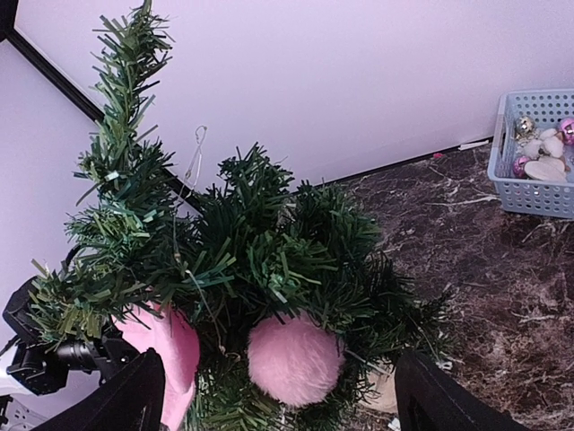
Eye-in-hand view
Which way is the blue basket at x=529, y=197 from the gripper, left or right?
Right
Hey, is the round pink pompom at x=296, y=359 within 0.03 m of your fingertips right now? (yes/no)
No
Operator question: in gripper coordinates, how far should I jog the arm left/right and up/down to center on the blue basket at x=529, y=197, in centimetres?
Right: 34.4 cm, down: 2.9 cm
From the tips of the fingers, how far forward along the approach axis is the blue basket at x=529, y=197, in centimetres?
24.4 cm
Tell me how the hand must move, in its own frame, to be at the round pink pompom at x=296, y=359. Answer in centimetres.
Right: 0.8 cm, down: 3.4 cm, forward: 3.2 cm
